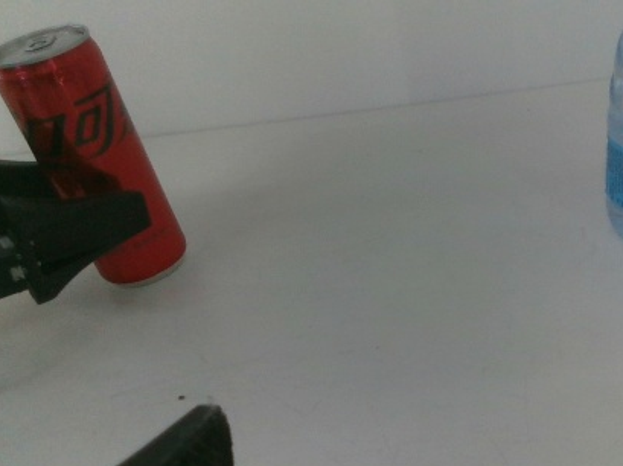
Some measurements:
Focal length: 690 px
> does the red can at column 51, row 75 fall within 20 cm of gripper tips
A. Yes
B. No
B
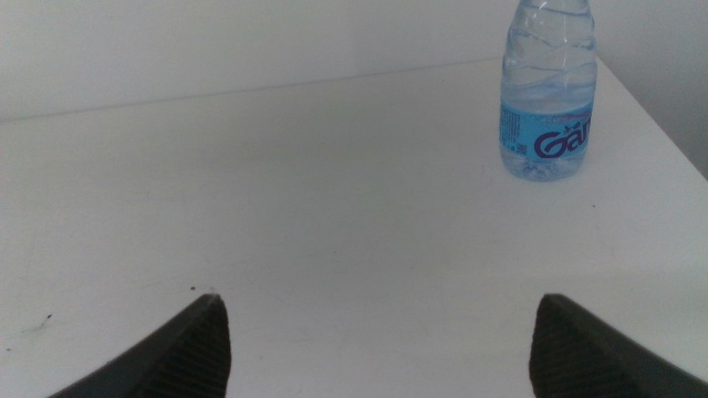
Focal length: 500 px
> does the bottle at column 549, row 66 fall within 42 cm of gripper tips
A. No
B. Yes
B
